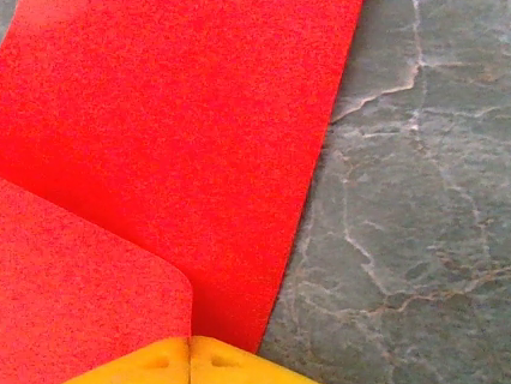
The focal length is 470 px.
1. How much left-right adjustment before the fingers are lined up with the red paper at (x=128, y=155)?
left by 0.6in
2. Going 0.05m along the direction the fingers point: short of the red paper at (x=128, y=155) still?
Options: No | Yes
No
